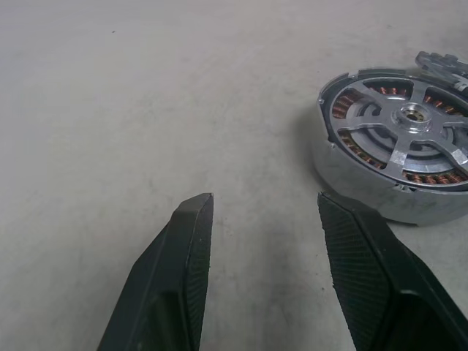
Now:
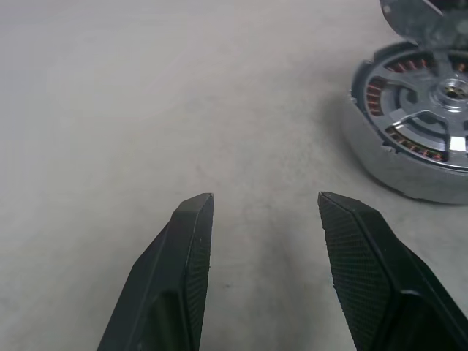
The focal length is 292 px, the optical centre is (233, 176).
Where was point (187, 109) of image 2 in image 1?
[150, 123]
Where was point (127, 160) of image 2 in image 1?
[80, 179]
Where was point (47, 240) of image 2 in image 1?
out of view
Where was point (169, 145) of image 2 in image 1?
[127, 162]
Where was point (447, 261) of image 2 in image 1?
hidden
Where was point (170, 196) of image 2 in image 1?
[124, 220]
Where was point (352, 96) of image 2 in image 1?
[320, 112]
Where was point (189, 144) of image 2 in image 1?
[149, 162]
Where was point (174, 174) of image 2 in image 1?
[130, 195]
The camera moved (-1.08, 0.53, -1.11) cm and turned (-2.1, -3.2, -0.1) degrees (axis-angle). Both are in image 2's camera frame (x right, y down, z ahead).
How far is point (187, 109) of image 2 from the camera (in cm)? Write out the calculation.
Match in image 1: (150, 123)
Lens distortion: small
Corrected for the turn = (150, 123) rotated by (2.1, 3.2, 0.1) degrees = (167, 113)
Disparity in x = 167 - 187 = -20 px
Pixels from centre = 167 - 233 = -66 px
Depth = (focal length · move right - pixels from centre · move ahead) / disparity = (292 · (-1.08) - (-66) · (-1.11)) / (-20) = (-315.36 - 73.26) / (-20) = -388.62 / (-20) = 19.4 cm
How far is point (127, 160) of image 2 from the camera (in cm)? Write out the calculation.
Match in image 1: (80, 179)
Lens distortion: small
Corrected for the turn = (80, 179) rotated by (2.1, 3.2, 0.1) degrees = (100, 168)
Disparity in x = 100 - 127 = -27 px
Pixels from centre = 100 - 233 = -133 px
Depth = (focal length · move right - pixels from centre · move ahead) / disparity = (292 · (-1.08) - (-133) · (-1.11)) / (-27) = (-315.36 - 147.63) / (-27) = -462.99 / (-27) = 17.1 cm
